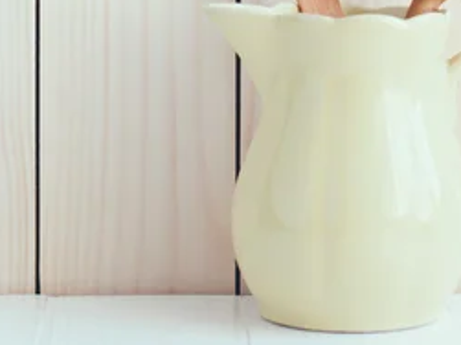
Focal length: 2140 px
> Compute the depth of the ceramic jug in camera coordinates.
It's roughly 999 mm from the lens.
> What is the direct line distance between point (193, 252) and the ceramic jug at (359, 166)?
Looks like 138 mm.
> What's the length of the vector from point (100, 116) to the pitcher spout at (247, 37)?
Straight line: 109 mm.
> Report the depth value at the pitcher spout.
Maybe 1030 mm.
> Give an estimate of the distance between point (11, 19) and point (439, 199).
241 mm
